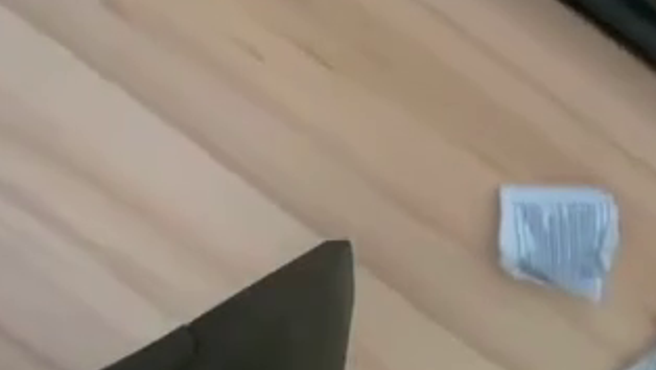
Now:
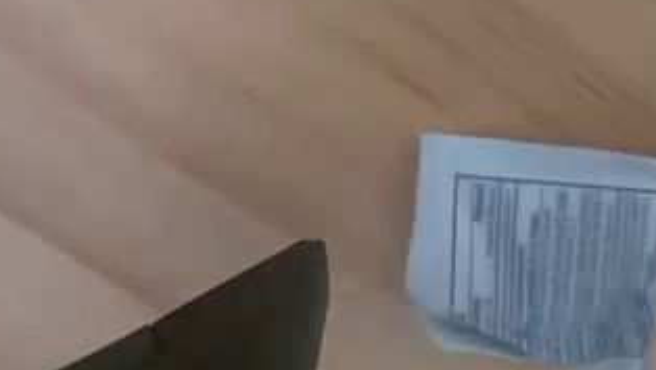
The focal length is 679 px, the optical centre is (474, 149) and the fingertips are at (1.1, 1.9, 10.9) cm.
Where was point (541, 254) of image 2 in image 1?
[554, 234]
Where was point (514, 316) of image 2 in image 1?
[545, 261]
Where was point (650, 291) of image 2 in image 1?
[601, 248]
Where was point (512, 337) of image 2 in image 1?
[545, 270]
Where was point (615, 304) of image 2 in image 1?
[586, 254]
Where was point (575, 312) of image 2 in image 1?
[570, 258]
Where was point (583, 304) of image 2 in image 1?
[573, 254]
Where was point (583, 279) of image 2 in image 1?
[572, 242]
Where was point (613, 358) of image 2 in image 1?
[588, 279]
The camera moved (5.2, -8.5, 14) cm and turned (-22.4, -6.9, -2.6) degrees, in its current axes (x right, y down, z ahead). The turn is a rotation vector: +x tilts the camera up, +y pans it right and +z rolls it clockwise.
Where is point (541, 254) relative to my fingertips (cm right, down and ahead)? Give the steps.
Match in image 1: (554, 234)
Lens distortion: small
Without the rotation = (554, 234) rotated by (22.4, 6.9, 2.6) degrees = (645, -32)
Parallax in y = -32 - 254 = -286 px
Pixels from centre = -32 - 149 = -181 px
Depth = (focal length · move down - pixels from centre · move ahead) / parallax = (679 · (-8.5) - (-181) · 14) / (-286) = (-5771.5 - (-2534)) / (-286) = -3237.5 / (-286) = 11.3 cm
Right of the camera = (x - centre x) · depth / focal length = (541 - 474) · 11.3 / 679 = 1.1 cm
Down from the camera = (y - centre y) · depth / focal length = (254 - 149) · 11.3 / 679 = 1.7 cm
From the fingertips = (right, down, depth) - fingertips = (1.1, 1.7, 11.3) - (1.1, 1.9, 10.9) = (0.0, -0.2, 0.4) cm
Between the fingers? yes
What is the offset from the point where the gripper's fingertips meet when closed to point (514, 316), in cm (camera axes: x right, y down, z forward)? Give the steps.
Match in image 1: (545, 261)
Lens distortion: small
Without the rotation = (545, 261) rotated by (22.4, 6.9, 2.6) degrees = (632, -4)
Parallax in y = -4 - 316 = -320 px
Pixels from centre = -4 - 149 = -153 px
Depth = (focal length · move down - pixels from centre · move ahead) / parallax = (679 · (-8.5) - (-153) · 14) / (-320) = (-5771.5 - (-2142)) / (-320) = -3629.5 / (-320) = 11.3 cm
Right of the camera = (x - centre x) · depth / focal length = (514 - 474) · 11.3 / 679 = 0.7 cm
Down from the camera = (y - centre y) · depth / focal length = (316 - 149) · 11.3 / 679 = 2.8 cm
From the fingertips = (right, down, depth) - fingertips = (0.7, 2.8, 11.3) - (1.1, 1.9, 10.9) = (-0.4, 0.9, 0.4) cm
Between the fingers? maybe
